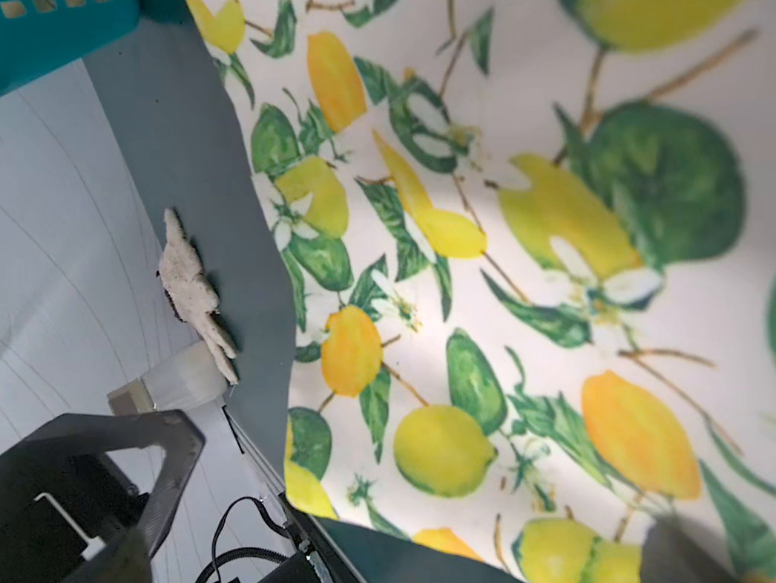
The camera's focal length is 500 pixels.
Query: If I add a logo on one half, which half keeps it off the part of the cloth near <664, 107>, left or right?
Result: Left
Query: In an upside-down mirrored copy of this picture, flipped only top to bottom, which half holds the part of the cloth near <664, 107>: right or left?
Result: Right
